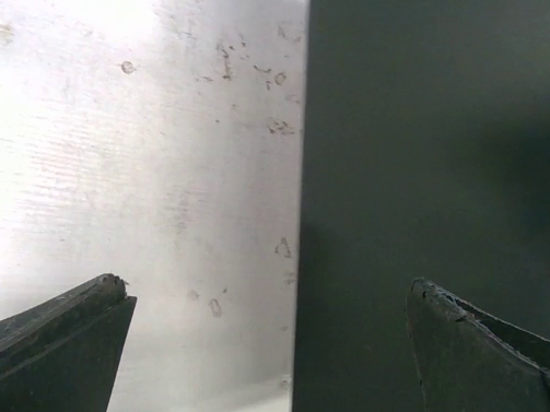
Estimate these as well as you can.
What's the z-distance of the point at (444, 302) from the camera? Reply in plain English.
Answer: Around 4.5 inches.
Could you estimate how far the point at (7, 159) is from the camera? Reply in plain English.
Answer: Its depth is about 8.9 inches.
Is the point at (330, 46) nearer the camera than the scuffed white table at (38, 128), or is it the reverse? Reply in plain English.
Answer: It's the point at (330, 46).
